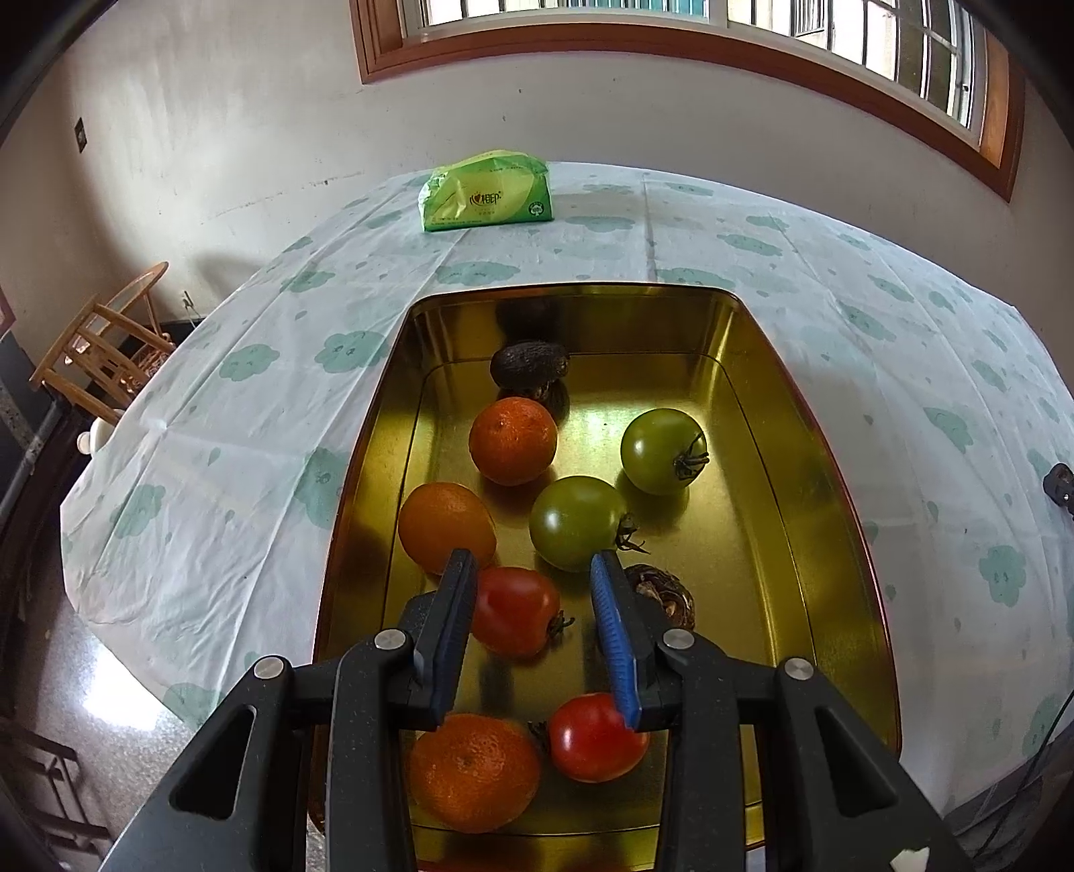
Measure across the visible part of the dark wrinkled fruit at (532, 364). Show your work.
Physical span ≈ 3.9 cm
Edge pixels: (490, 368), (567, 362)
Span in pixels = √((567 − 490)² + (368 − 362)²) = 77 px
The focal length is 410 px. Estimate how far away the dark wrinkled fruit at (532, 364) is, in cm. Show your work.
Distance from the camera = focal length × physical span / span in pixels = 410 × 3.9 / 77 = 20.8 cm
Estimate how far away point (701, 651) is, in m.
0.070
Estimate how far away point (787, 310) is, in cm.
26.7
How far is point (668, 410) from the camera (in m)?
0.165
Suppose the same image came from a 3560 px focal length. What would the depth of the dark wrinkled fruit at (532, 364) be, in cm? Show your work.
Distance from the camera = focal length × physical span / span in pixels = 3560 × 3.9 / 77 = 180.3 cm
